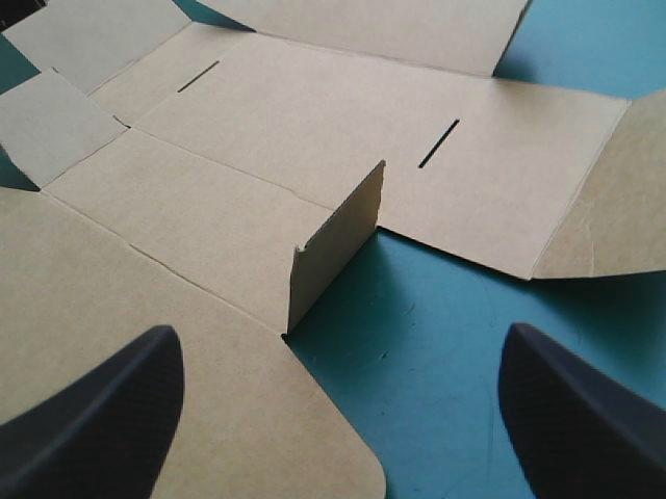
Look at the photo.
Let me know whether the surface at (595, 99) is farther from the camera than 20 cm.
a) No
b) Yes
b
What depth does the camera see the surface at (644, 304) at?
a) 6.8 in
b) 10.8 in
b
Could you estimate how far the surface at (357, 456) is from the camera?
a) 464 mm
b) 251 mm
b
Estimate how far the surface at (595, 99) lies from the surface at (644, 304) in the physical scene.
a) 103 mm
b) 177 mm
b
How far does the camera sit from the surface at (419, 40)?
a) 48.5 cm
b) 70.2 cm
a
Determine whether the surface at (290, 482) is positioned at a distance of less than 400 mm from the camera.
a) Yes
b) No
a
